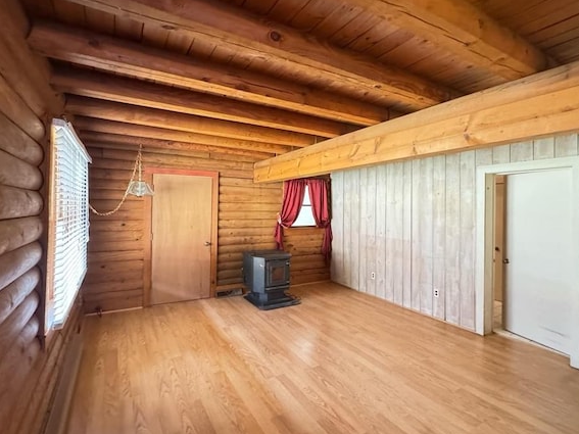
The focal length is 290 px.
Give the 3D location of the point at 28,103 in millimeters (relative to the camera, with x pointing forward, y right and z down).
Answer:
(1511, -1362, -592)

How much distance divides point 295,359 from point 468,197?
2.72 m

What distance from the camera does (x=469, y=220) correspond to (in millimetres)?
3481

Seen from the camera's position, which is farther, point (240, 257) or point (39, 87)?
point (240, 257)

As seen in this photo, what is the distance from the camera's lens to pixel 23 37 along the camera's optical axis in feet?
4.57

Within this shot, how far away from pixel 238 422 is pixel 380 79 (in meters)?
2.48

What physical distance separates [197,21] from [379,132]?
194 centimetres

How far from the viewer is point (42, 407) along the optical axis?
6.15 ft

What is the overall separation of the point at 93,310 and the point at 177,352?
184 cm

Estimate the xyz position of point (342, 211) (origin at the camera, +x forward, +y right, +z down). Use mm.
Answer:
(5553, 1018, -104)

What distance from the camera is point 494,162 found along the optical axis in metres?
3.21

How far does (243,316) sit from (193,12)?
3.58 metres

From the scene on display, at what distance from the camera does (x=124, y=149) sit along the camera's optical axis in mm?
4121

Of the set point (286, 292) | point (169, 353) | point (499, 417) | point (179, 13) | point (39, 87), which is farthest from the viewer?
point (286, 292)

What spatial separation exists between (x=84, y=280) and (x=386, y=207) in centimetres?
441

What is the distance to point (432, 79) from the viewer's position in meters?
2.13

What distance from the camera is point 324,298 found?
4.79m

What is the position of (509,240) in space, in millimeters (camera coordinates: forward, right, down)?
(3448, 2616, 276)

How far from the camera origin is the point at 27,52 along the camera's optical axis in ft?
4.81

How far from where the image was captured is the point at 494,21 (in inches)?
55.9

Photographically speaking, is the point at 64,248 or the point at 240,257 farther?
the point at 240,257

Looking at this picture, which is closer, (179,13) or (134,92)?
(179,13)

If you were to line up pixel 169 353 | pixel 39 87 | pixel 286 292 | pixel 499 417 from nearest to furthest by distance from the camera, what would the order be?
pixel 39 87 → pixel 499 417 → pixel 169 353 → pixel 286 292
